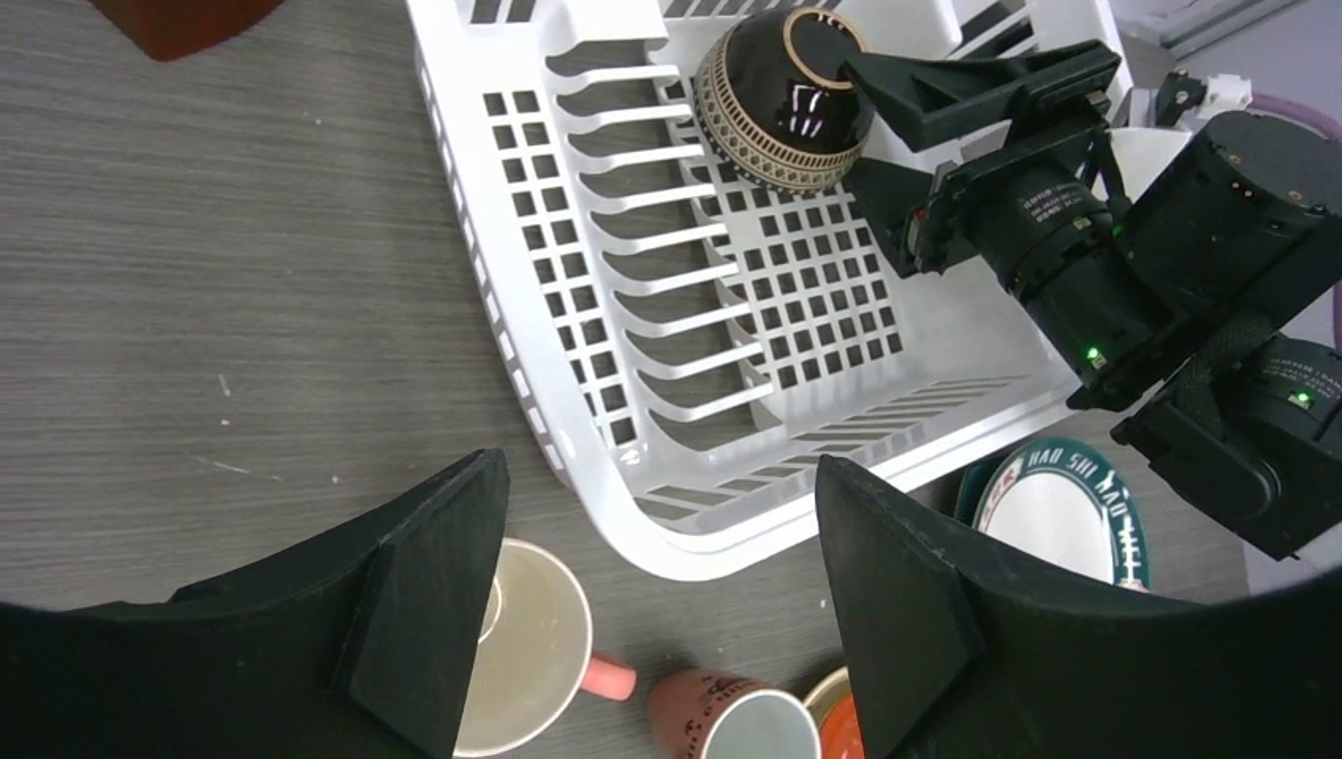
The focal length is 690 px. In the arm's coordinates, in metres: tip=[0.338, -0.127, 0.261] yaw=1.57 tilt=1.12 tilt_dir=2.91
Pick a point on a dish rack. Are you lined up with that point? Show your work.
Dish rack: pixel (724, 348)
Spot straight below the gripper: (470, 495)
Gap right in the image ~ 0.149 m
Gap up in the image ~ 0.093 m
Image right, in the arm's axes = (cos(yaw), sin(yaw)) = (cos(1.57), sin(1.57)) = (0.001, 1.000)
Image up, in the arm's axes = (-sin(yaw), cos(yaw)) = (-1.000, 0.001)
Move = gap right * image right + gap up * image up = 0.149 * (0.001, 1.000) + 0.093 * (-1.000, 0.001) = (-0.093, 0.149) m
Target = tip + move = (0.338, -0.127) + (-0.093, 0.149) = (0.245, 0.022) m
Distance to move = sqrt((-0.093)**2 + 0.149**2) = 0.176 m
Lined up (within 0.02 m)? 0.176 >= 0.02, so no
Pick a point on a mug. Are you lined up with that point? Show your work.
Mug: pixel (714, 720)
Spot straight below the gripper: (470, 495)
Gap right in the image ~ 0.102 m
Gap up in the image ~ -0.103 m
Image right, in the arm's axes = (cos(yaw), sin(yaw)) = (cos(1.57), sin(1.57)) = (0.001, 1.000)
Image up, in the arm's axes = (-sin(yaw), cos(yaw)) = (-1.000, 0.001)
Move = gap right * image right + gap up * image up = 0.102 * (0.001, 1.000) + (-0.103) * (-1.000, 0.001) = (0.103, 0.102) m
Target = tip + move = (0.338, -0.127) + (0.103, 0.102) = (0.441, -0.025) m
Distance to move = sqrt(0.103**2 + 0.102**2) = 0.145 m
Lined up (within 0.02 m)? 0.145 >= 0.02, so no
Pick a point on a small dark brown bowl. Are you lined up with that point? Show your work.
Small dark brown bowl: pixel (785, 117)
Spot straight below the gripper: (470, 495)
Gap right in the image ~ 0.145 m
Gap up in the image ~ 0.208 m
Image right, in the arm's axes = (cos(yaw), sin(yaw)) = (cos(1.57), sin(1.57)) = (0.001, 1.000)
Image up, in the arm's axes = (-sin(yaw), cos(yaw)) = (-1.000, 0.001)
Move = gap right * image right + gap up * image up = 0.145 * (0.001, 1.000) + 0.208 * (-1.000, 0.001) = (-0.208, 0.145) m
Target = tip + move = (0.338, -0.127) + (-0.208, 0.145) = (0.130, 0.018) m
Distance to move = sqrt((-0.208)**2 + 0.145**2) = 0.254 m
Lined up (within 0.02 m)? 0.254 >= 0.02, so no
